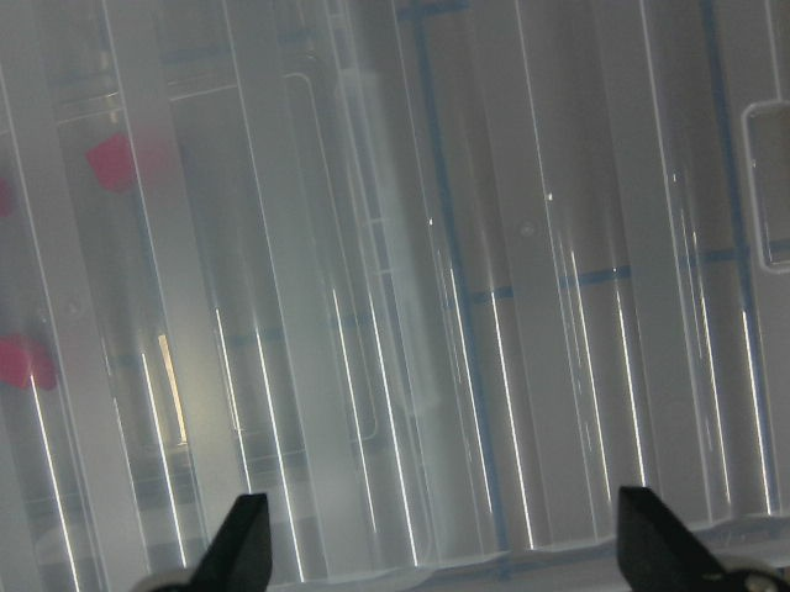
> Is the width of the red block at x=111, y=160 above 2 centimeters?
Yes.
> Report the depth value at the red block at x=111, y=160. Round it.
47 centimeters.
